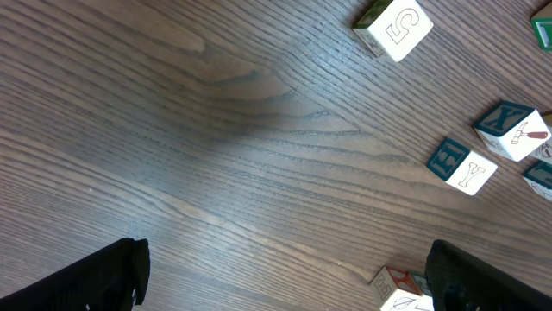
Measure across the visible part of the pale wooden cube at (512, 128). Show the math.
Actual size ≈ 4.2 cm
Endpoints: (495, 107), (530, 152)
Size in pixels = √((530 - 495)² + (152 - 107)²) = 57 px
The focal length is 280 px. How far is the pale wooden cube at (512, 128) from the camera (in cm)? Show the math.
Depth = focal length · actual size / size in pixels = 280 · 4.2 / 57 = 20.6 cm
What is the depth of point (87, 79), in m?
0.19
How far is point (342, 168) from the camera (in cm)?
23.5
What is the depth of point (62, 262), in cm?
24.6
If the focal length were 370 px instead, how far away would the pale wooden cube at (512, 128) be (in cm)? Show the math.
Depth = focal length · actual size / size in pixels = 370 · 4.2 / 57 = 27.3 cm
